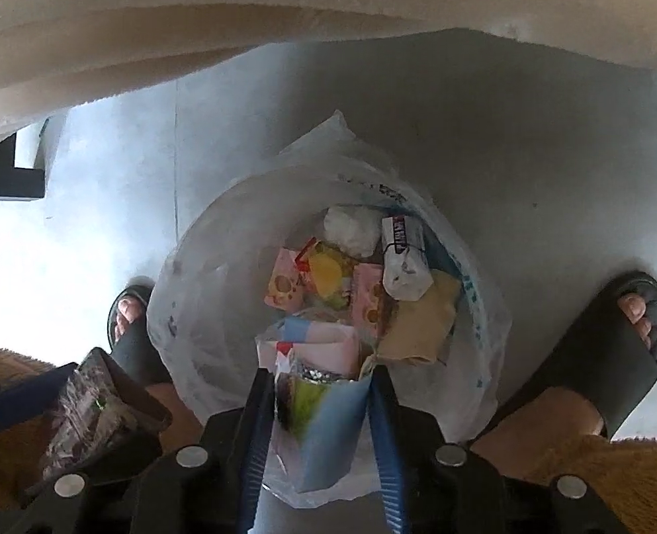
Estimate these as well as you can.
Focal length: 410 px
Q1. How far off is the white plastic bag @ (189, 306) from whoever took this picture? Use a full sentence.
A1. The z-distance from the camera to the white plastic bag @ (189, 306) is 0.312 m.

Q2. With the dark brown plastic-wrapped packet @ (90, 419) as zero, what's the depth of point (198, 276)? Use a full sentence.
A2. The distance from the camera to point (198, 276) exceeds that to the dark brown plastic-wrapped packet @ (90, 419) by 0.196 m.

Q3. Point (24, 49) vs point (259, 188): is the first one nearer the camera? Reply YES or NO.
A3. YES

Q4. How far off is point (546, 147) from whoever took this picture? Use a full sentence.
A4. The depth of point (546, 147) is 0.347 m.

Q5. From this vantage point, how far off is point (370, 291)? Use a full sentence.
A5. The estimated depth of point (370, 291) from the camera is 0.352 m.

